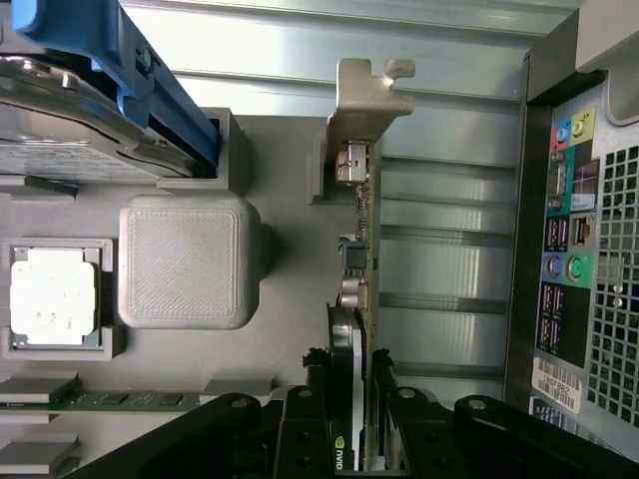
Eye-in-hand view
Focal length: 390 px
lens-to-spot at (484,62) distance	0.229 m.
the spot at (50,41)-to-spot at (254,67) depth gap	0.162 m.
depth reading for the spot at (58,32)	0.066 m.
